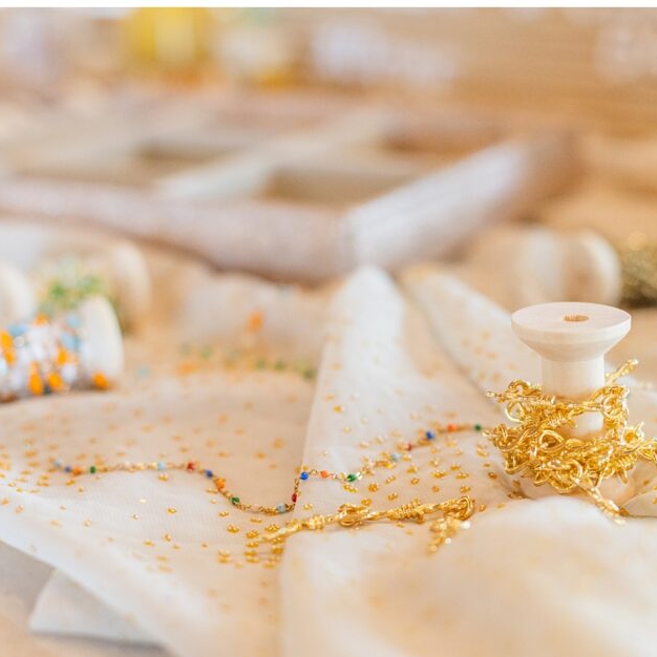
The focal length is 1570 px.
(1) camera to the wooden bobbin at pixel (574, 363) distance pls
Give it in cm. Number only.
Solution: 48.1
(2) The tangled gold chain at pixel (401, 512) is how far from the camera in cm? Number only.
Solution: 49.1
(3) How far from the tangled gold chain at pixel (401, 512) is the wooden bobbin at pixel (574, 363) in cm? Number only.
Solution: 7.1
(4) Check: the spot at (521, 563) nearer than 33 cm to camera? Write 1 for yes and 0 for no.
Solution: 0
